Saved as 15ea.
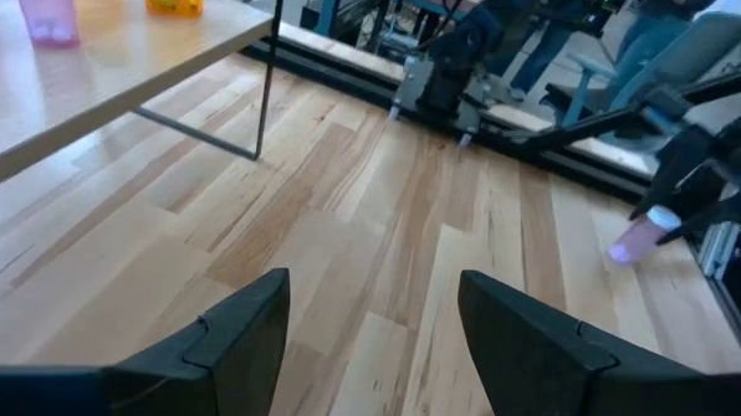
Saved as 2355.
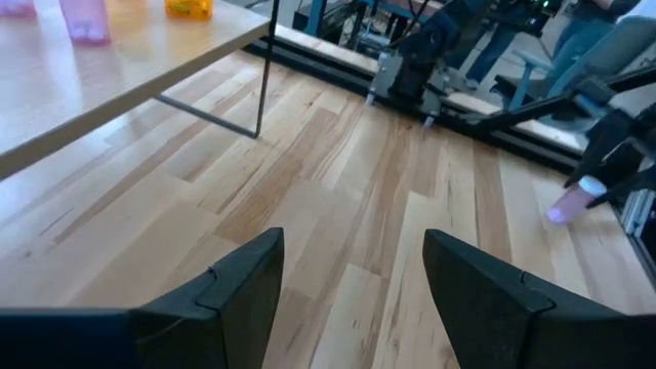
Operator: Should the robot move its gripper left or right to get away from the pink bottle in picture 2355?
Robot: right
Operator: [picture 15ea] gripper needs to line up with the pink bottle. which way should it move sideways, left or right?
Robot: left
